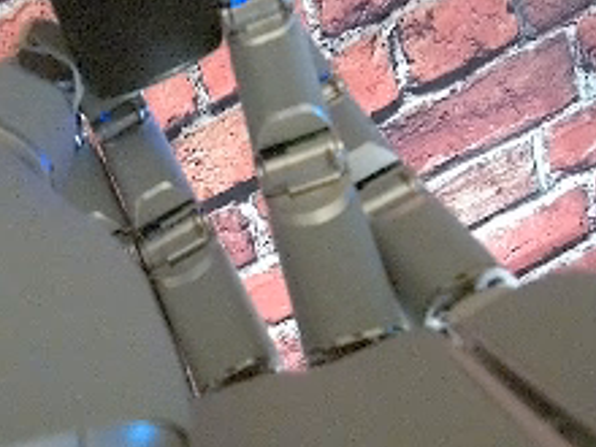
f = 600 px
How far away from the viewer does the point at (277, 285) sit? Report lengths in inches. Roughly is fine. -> Depth: 22 in.
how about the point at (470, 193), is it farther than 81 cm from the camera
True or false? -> False.
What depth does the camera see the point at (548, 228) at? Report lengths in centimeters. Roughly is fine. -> It's roughly 64 cm from the lens.
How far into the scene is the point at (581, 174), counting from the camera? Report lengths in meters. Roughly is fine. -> That's 0.63 m.
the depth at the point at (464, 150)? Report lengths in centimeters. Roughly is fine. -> Roughly 58 cm from the viewpoint.
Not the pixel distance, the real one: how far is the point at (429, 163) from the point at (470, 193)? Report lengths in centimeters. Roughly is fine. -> Somewhere around 5 cm.
